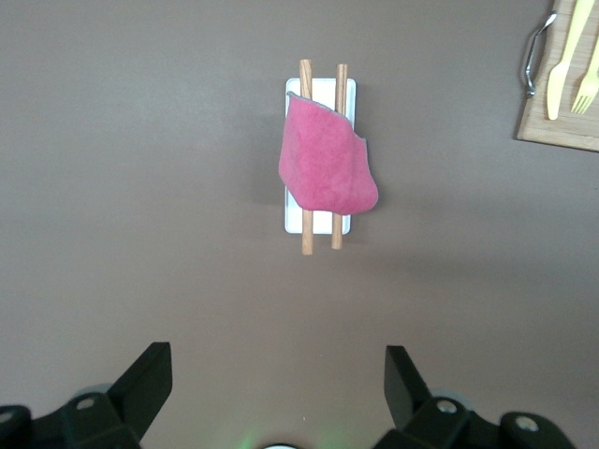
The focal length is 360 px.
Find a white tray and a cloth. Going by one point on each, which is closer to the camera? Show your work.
White tray: at (323, 86), depth: about 54.5 cm
Cloth: at (323, 163), depth: about 45.2 cm
Compare the depths: 45.2 < 54.5
Answer: cloth
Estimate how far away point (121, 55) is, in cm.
56.0
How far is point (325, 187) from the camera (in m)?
0.460
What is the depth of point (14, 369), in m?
0.684
